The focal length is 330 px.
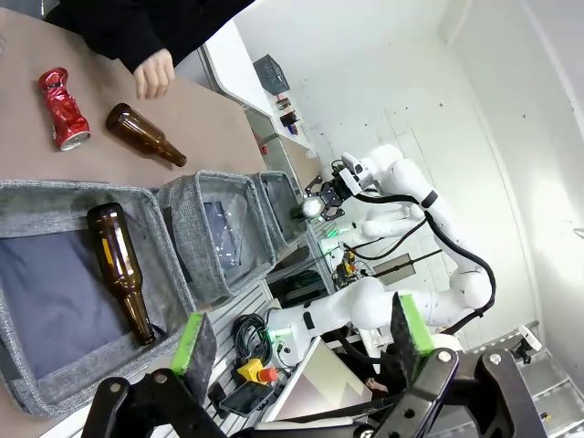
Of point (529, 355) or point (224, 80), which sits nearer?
point (529, 355)

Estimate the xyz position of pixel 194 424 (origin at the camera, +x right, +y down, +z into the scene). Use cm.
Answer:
(-2.6, 5.4, 7.5)

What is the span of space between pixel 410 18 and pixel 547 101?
166.6 centimetres

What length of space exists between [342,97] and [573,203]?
2.721m

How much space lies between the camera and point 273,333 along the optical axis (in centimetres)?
101.8

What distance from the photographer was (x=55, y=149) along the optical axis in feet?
1.249

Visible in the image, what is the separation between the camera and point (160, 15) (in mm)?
571

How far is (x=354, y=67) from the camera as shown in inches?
139.26

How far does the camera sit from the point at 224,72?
123.5 cm

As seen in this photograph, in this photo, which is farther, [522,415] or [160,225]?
[160,225]

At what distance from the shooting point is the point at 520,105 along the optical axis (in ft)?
7.409

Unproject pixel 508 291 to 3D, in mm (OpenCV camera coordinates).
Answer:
(2658, 828, 3403)

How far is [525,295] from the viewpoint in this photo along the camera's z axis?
10.956ft

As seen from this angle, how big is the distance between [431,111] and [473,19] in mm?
1262

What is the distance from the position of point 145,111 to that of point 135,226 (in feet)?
0.952

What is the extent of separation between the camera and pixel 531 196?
277.1 centimetres

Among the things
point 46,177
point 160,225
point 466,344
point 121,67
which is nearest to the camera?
point 46,177

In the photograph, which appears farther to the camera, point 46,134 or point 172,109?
point 172,109

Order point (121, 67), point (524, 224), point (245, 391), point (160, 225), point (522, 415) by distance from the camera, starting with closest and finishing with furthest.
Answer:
point (522, 415) < point (160, 225) < point (121, 67) < point (245, 391) < point (524, 224)

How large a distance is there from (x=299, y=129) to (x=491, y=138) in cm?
225.5

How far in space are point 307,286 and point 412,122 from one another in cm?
225.1

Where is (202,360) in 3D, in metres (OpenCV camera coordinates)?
(-0.035, 0.053, 0.118)

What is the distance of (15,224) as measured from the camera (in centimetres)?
28.5
